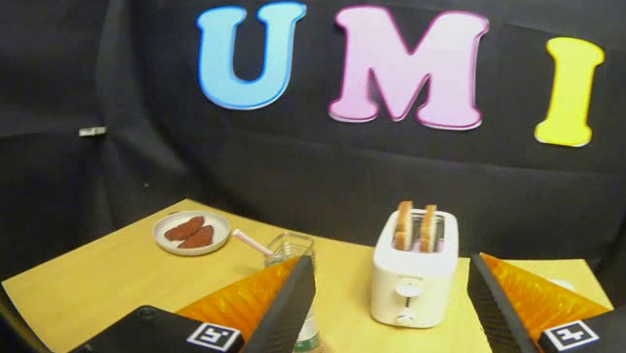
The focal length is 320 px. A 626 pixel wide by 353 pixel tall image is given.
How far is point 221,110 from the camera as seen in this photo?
833mm

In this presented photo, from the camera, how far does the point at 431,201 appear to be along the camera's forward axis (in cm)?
70.2

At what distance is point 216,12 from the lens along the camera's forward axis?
74.3 centimetres

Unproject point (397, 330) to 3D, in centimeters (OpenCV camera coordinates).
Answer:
(11.4, 28.7, 44.0)

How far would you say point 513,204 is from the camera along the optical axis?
634mm

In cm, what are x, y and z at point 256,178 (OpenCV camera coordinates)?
(-15.6, 0.9, 86.1)

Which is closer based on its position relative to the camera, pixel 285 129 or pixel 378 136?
pixel 378 136

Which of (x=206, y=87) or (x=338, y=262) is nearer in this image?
(x=338, y=262)

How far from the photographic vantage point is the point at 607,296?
1.910 feet

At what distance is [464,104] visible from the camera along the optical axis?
1.976ft

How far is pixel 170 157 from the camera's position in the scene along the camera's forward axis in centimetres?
100.3

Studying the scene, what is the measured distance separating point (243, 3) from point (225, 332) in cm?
85.5

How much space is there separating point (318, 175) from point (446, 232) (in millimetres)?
384

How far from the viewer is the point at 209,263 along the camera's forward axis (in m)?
0.663

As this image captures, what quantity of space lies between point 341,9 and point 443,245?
605mm

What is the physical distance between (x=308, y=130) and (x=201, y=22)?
19.11 inches

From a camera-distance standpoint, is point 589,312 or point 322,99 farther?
point 322,99

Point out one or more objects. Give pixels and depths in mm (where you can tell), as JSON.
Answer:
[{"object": "clear cup", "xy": [290, 248]}, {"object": "straw", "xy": [249, 241], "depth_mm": 521}, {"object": "plate", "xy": [166, 240], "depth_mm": 709}, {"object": "toaster", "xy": [414, 283], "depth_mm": 399}]
